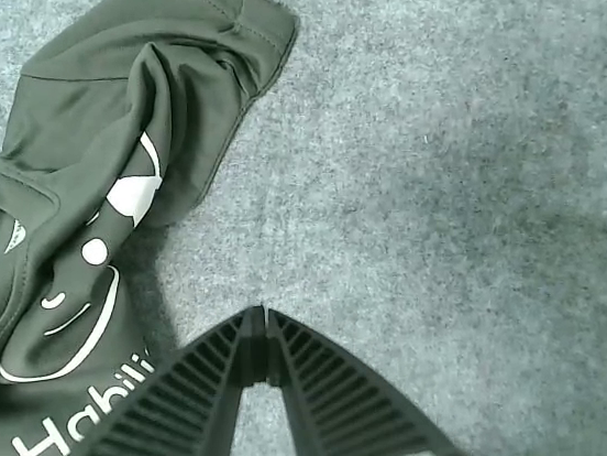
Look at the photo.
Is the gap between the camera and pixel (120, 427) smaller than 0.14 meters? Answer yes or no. Yes.
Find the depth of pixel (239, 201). 0.246 meters.
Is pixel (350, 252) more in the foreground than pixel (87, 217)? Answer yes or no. No.
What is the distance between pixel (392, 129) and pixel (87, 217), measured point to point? 0.142 meters.
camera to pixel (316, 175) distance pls 0.242 meters.
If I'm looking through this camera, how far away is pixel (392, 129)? 0.238 meters.
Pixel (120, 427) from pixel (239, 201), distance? 0.166 meters.
